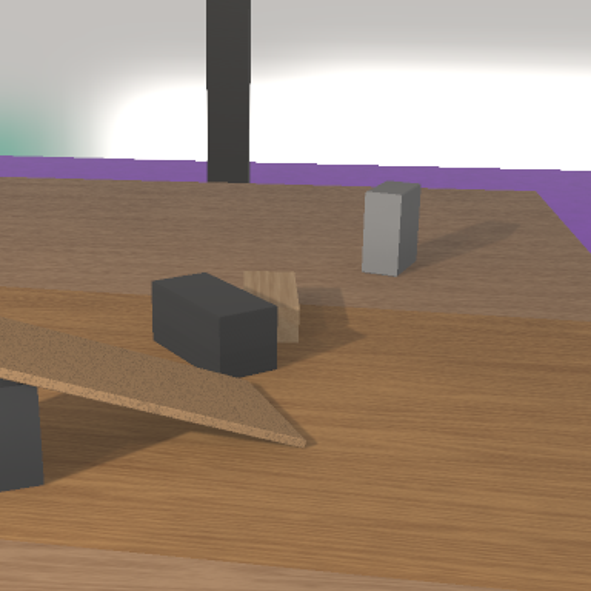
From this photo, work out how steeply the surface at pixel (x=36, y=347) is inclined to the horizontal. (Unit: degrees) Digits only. 22
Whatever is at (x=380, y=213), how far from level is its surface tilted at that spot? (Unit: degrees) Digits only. 90
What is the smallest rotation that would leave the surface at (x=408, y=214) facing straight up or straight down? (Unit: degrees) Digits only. 90
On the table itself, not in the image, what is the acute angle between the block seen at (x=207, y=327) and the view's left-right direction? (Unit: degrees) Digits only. 55
